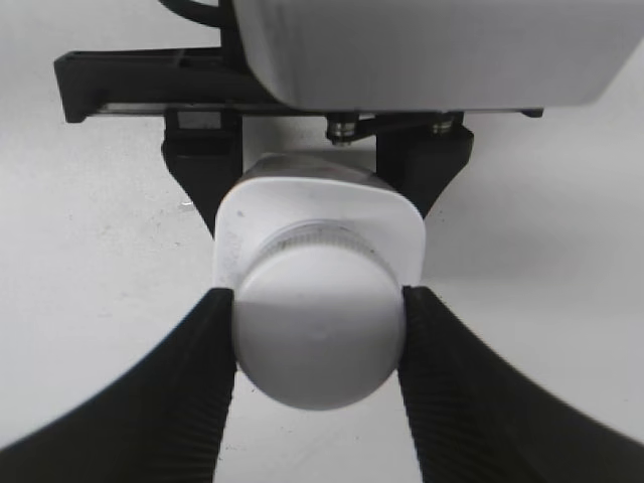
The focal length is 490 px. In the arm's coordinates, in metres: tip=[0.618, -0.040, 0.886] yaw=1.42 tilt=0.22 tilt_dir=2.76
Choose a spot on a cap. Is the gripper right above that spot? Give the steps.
Cap: at (319, 337)
Going straight down, the gripper lands at: (320, 326)
Gap right in the image ≈ -0.001 m
Gap up in the image ≈ 0.004 m
Image right, in the arm's axes = (cos(yaw), sin(yaw)) = (cos(1.42), sin(1.42)) = (0.150, 0.989)
Image up, in the arm's axes = (-sin(yaw), cos(yaw)) = (-0.989, 0.150)
Move = gap right × image right + gap up × image up = -0.001 × (0.150, 0.989) + 0.004 × (-0.989, 0.150) = (-0.004, 0.000) m
Target = tip + move = (0.618, -0.040) + (-0.004, 0.000) = (0.614, -0.040) m
Length of the move = √((-0.004)² + 0.000²) = 0.004 m
Lined up (within 0.02 m)? 0.004 < 0.02, so yes
